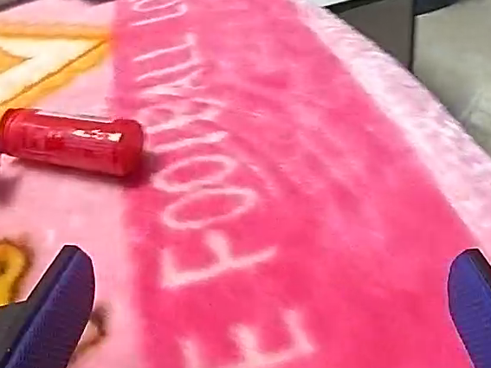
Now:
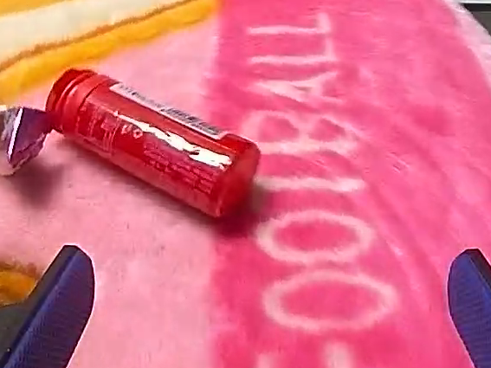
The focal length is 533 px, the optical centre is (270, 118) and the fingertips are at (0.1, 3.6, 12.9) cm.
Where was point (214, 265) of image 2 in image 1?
[124, 204]
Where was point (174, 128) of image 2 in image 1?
[83, 125]
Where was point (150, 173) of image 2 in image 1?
[72, 158]
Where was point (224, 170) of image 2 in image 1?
[118, 140]
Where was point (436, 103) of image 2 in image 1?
[279, 68]
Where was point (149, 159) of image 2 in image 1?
[68, 148]
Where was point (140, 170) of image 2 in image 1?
[66, 159]
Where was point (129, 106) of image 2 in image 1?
[52, 120]
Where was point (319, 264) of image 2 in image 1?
[197, 188]
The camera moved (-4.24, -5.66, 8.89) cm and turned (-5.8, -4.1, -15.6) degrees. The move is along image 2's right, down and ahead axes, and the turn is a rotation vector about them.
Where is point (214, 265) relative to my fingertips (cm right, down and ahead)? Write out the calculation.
Match in image 1: (124, 204)
Lens distortion: small
Without the rotation = (124, 204) rotated by (5.8, 4.1, 15.6) degrees = (155, 113)
Disparity in y = 113 - 265 = -152 px
Pixels from centre = 113 - 118 = -5 px
Depth = (focal length × move down - pixels from centre × move ahead) / disparity = (533 × (-5.66) - (-5) × 8.89) / (-152) = (-3016.78 - (-44.45)) / (-152) = -2972.33 / (-152) = 19.6 cm
Right of the camera ≈ -2.1 cm
Down from the camera ≈ 5.6 cm
From the fingertips = (right, down, depth) - fingertips = (-2.1, 5.6, 19.6) - (0.1, 3.6, 12.9) = (-2.2, 2.0, 6.7) cm
Between the fingers? no
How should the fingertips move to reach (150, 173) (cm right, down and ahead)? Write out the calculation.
Match in image 1: (72, 158)
Lens distortion: noticeable, but triangulation still works here
Without the rotation = (72, 158) rotated by (5.8, 4.1, 15.6) degrees = (117, 56)
Disparity in y = 56 - 173 = -117 px
Pixels from centre = 56 - 118 = -62 px
Depth = (focal length × move down - pixels from centre × move ahead) / disparity = (533 × (-5.66) - (-62) × 8.89) / (-117) = (-3016.78 - (-551.18)) / (-117) = -2465.6 / (-117) = 21.1 cm
Right of the camera ≈ -4.9 cm
Down from the camera ≈ 2.2 cm
From the fingertips = (right, down, depth) - fingertips = (-4.9, 2.2, 21.1) - (0.1, 3.6, 12.9) = (-5.0, -1.4, 8.2) cm
Between the fingers? no
